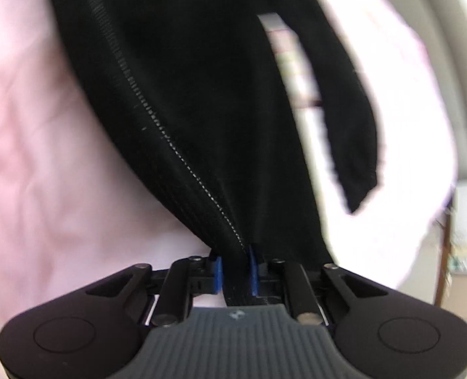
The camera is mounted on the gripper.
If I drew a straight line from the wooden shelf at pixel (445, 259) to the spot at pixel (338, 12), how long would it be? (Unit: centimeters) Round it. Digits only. 121
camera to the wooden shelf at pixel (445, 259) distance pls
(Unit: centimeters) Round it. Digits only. 86
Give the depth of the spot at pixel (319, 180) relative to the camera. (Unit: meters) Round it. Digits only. 0.29
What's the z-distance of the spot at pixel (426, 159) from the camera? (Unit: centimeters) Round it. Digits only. 57
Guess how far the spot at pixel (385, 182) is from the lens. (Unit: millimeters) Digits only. 419
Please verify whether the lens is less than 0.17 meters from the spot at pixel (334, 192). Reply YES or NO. NO.
